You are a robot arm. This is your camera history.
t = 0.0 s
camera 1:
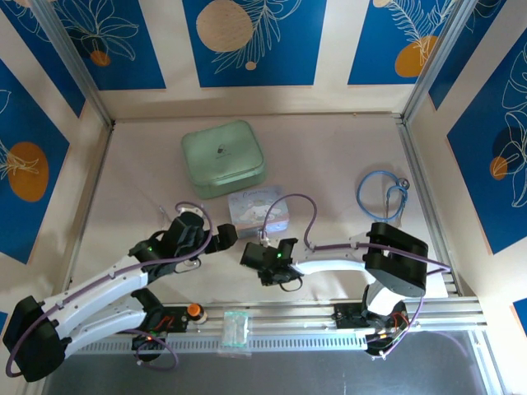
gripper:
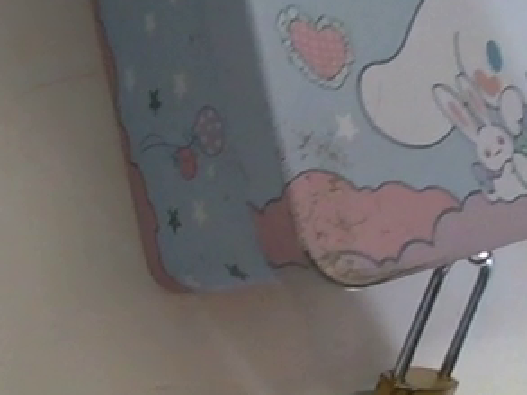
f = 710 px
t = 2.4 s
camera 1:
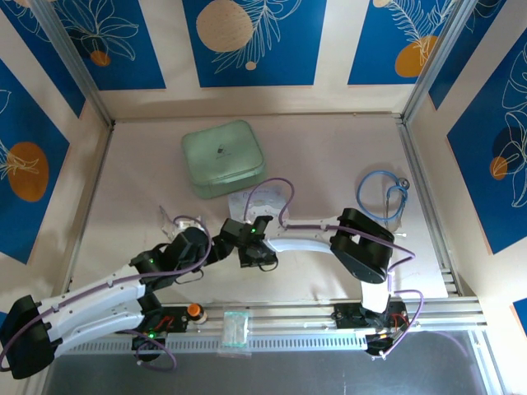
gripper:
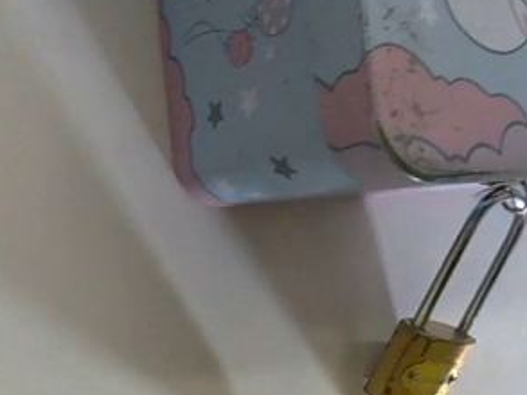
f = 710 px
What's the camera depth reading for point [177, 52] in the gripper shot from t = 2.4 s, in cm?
18.0 cm.
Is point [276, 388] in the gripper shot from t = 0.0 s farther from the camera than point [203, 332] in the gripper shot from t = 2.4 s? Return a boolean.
True
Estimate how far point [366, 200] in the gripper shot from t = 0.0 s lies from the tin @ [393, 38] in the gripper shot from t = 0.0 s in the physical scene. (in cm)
3.9 cm.
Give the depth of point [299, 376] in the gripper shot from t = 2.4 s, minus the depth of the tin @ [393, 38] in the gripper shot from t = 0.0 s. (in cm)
4.3 cm.
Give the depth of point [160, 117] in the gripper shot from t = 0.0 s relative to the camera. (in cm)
17.5 cm.
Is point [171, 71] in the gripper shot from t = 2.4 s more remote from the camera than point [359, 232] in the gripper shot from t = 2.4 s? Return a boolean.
False
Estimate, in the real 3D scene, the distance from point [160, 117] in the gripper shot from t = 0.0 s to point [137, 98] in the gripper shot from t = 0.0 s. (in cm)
1.3 cm.
